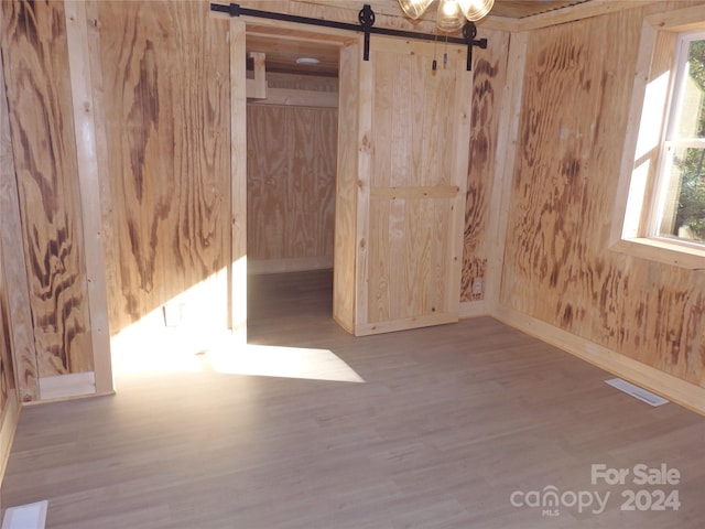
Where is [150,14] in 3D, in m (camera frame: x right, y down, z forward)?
(-1.16, -1.44, 2.98)

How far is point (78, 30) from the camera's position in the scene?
96.9 inches

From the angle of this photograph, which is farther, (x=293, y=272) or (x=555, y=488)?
(x=293, y=272)

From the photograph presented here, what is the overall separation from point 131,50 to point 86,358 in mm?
1758

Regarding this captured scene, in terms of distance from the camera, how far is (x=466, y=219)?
4.16 metres

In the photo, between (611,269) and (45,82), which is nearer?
(45,82)

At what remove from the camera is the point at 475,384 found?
313cm

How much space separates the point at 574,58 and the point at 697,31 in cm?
75

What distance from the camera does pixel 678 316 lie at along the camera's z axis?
297 cm

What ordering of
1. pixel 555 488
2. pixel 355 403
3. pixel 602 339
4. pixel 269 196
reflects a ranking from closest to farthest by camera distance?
1. pixel 555 488
2. pixel 355 403
3. pixel 602 339
4. pixel 269 196

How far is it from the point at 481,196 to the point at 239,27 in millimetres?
2196

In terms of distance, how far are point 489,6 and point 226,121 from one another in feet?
6.03

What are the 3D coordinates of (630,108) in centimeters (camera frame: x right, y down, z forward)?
(169, -94, 314)

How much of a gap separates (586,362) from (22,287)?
3.41 metres

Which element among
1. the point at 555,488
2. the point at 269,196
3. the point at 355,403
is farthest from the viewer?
the point at 269,196

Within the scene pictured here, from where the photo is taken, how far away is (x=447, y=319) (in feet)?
13.7

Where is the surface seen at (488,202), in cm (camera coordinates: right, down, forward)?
(110, -50, 420)

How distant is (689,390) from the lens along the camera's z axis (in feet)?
9.57

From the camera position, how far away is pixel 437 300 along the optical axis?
13.5 feet

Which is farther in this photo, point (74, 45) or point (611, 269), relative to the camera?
point (611, 269)

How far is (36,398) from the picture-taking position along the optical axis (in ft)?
9.07

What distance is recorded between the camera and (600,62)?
3324mm

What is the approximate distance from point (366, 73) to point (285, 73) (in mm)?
2141
